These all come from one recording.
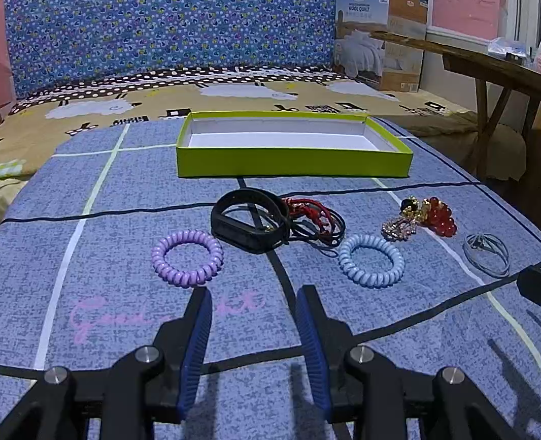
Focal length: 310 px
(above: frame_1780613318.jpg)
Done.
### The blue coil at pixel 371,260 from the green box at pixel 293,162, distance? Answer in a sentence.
The blue coil at pixel 371,260 and the green box at pixel 293,162 sit about 14.7 centimeters from each other.

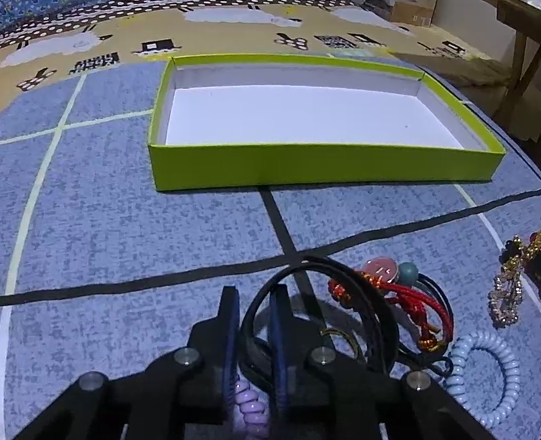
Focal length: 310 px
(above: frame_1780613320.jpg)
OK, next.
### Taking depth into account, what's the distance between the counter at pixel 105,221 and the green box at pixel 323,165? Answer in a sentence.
The green box at pixel 323,165 lies at a distance from the counter at pixel 105,221 of about 13.4 centimeters.

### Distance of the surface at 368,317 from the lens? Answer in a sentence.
Seen from the camera, the surface at 368,317 lies at a depth of 12.1 centimeters.

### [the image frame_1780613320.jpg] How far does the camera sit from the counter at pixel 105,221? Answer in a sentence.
From the lens, the counter at pixel 105,221 is about 16.3 centimeters away.

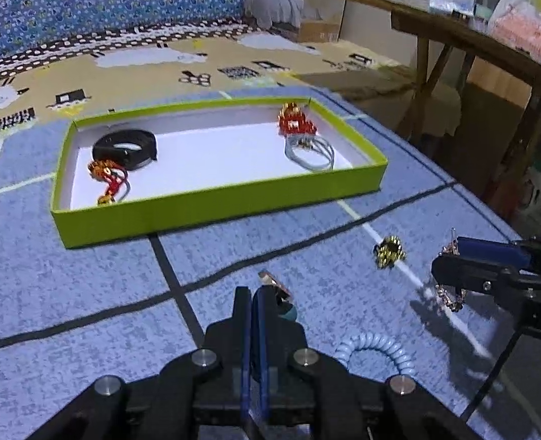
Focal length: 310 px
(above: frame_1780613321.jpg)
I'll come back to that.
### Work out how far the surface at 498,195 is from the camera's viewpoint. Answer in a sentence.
The camera is separated from the surface at 498,195 by 97.7 centimeters.

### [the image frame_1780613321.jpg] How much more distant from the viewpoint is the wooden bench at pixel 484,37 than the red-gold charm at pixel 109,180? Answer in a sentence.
Relative to the red-gold charm at pixel 109,180, the wooden bench at pixel 484,37 is further back by 8.4 centimeters.

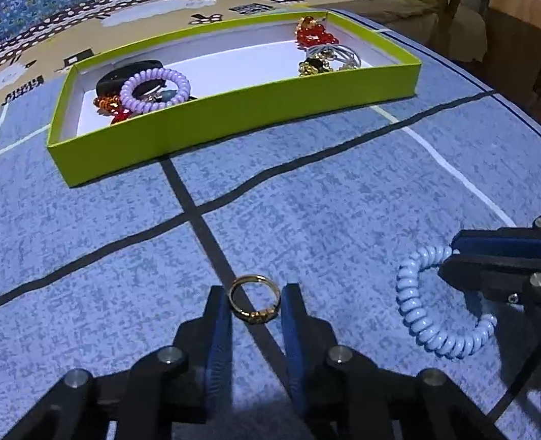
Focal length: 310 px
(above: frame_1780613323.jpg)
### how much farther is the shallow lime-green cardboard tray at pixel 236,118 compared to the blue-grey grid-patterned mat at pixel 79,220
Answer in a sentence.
Measured from the camera, the shallow lime-green cardboard tray at pixel 236,118 sits behind the blue-grey grid-patterned mat at pixel 79,220 by 3.1 centimeters.

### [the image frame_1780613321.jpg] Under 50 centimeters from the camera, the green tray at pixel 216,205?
Yes

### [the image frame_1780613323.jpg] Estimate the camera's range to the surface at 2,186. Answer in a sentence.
By my estimate, the surface at 2,186 is 17.3 centimeters from the camera.

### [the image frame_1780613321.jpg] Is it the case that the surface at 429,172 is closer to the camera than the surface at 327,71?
Yes

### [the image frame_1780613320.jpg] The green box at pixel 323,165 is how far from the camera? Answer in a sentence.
From where the picture was taken, the green box at pixel 323,165 is about 18.5 centimeters away.

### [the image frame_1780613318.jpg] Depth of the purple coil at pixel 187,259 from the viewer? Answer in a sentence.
From the lens, the purple coil at pixel 187,259 is about 22.0 centimeters away.

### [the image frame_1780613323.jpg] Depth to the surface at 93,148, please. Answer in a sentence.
Relative to the camera, the surface at 93,148 sits at a depth of 15.6 centimeters.

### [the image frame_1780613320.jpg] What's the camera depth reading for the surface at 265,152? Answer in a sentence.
Relative to the camera, the surface at 265,152 sits at a depth of 17.0 centimeters.

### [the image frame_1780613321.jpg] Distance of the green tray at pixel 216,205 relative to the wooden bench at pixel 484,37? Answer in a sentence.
The actual distance between the wooden bench at pixel 484,37 and the green tray at pixel 216,205 is close to 45.5 centimeters.

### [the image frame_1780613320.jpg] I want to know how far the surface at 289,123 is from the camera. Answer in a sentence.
The distance from the camera to the surface at 289,123 is 24.5 centimeters.

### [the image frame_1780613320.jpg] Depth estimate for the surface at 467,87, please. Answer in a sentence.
The surface at 467,87 appears at a camera distance of 60.0 centimeters.

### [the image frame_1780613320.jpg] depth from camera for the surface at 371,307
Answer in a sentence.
In camera coordinates, the surface at 371,307 has a depth of 12.2 centimeters.

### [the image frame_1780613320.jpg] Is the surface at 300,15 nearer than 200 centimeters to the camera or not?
Yes

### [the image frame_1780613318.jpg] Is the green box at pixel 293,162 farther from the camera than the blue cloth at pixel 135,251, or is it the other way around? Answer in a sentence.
Measured from the camera, the farther of the green box at pixel 293,162 and the blue cloth at pixel 135,251 is the green box.

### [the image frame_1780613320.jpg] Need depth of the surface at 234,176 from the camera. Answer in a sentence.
The image puts the surface at 234,176 at a depth of 18.1 centimeters.

